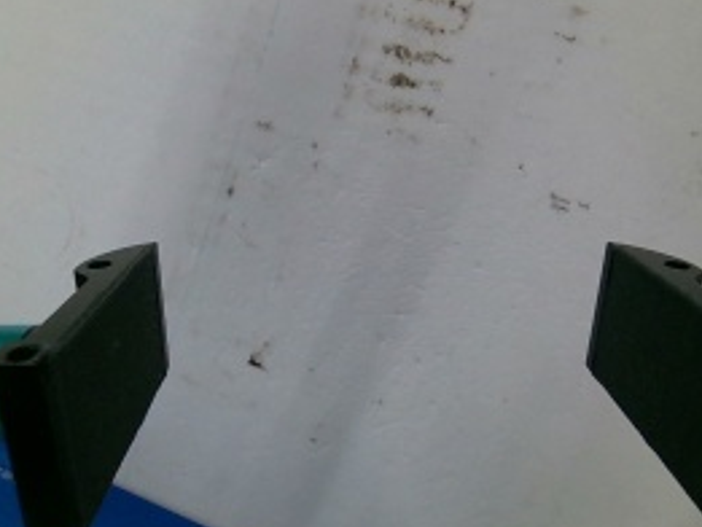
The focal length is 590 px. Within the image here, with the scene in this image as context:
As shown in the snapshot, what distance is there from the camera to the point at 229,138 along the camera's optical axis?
0.824 feet

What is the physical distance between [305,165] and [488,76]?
0.271 ft

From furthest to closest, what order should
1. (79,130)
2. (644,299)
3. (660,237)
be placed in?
(79,130) → (660,237) → (644,299)

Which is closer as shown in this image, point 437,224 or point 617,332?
point 617,332

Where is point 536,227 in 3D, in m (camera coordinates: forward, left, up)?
(0.240, -0.075, 0.015)

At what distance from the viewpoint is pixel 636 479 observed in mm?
244

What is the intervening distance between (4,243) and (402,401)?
0.647ft

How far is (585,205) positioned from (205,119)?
16.2 cm

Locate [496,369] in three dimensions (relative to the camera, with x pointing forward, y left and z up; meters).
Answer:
(0.246, -0.060, -0.044)

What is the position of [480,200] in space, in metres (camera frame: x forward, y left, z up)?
(0.242, -0.053, 0.026)

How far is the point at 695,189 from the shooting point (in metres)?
0.233

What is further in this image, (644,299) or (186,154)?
(186,154)

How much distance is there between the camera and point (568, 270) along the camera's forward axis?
0.240 m

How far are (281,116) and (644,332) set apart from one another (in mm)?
186

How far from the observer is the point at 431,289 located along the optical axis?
0.247m

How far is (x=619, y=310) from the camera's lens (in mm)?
104

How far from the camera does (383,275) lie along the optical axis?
0.248 m

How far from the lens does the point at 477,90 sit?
0.239 meters

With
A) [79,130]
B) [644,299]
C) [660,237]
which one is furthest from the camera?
[79,130]

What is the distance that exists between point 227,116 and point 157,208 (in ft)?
0.168

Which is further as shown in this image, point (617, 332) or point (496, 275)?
point (496, 275)

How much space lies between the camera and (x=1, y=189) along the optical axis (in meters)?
0.264

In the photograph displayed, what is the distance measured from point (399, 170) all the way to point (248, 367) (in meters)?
0.108
